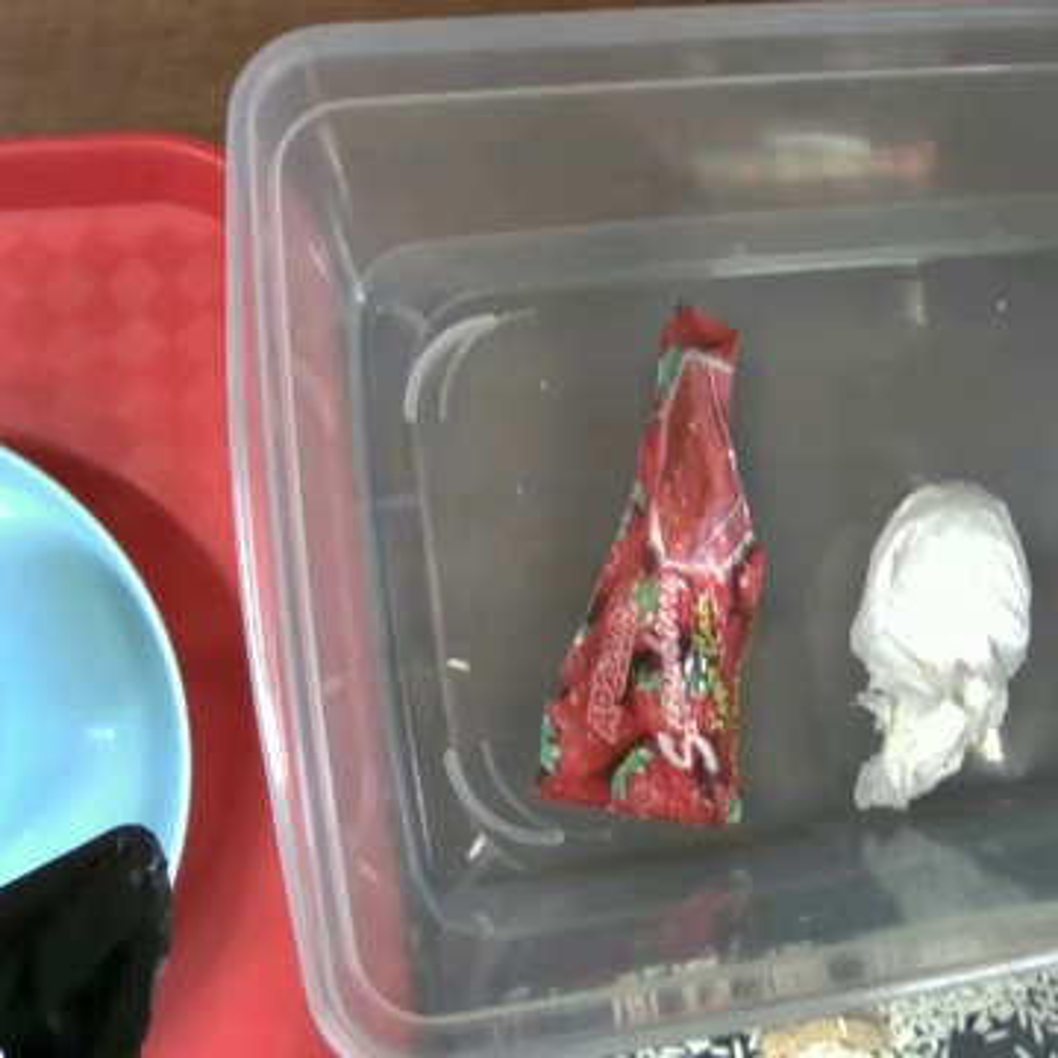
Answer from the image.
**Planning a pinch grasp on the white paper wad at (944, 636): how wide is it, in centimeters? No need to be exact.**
~4 centimeters

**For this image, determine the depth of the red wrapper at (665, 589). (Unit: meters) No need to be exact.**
~0.25 meters

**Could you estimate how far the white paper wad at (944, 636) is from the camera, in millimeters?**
~241 millimeters

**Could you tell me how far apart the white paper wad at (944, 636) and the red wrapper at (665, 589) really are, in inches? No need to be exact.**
~3 inches

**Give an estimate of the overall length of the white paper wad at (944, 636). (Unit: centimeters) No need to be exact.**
~8 centimeters

